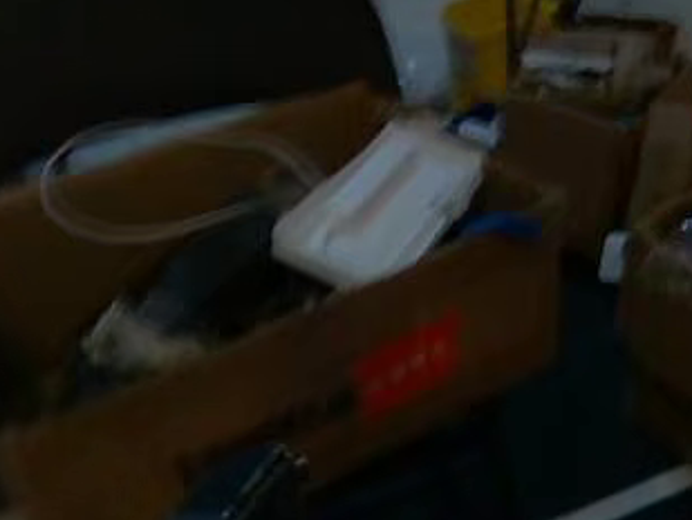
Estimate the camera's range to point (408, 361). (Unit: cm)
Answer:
Roughly 71.3 centimetres
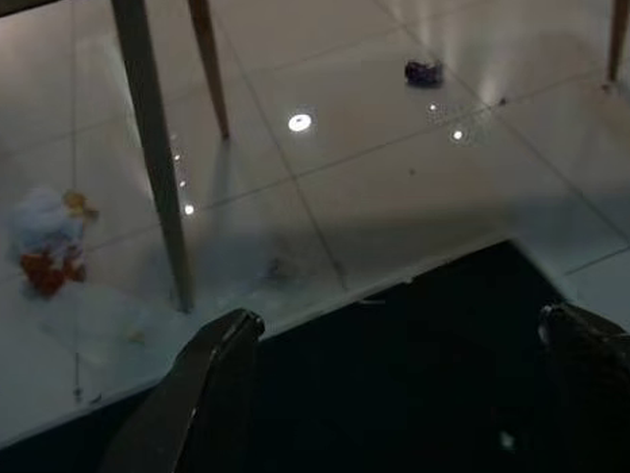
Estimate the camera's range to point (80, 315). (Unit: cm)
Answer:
Roughly 114.2 centimetres
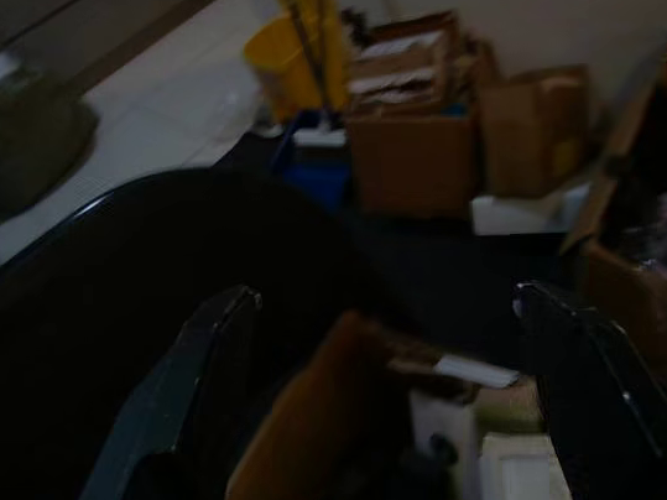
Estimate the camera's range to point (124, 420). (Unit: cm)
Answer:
Roughly 7.2 centimetres
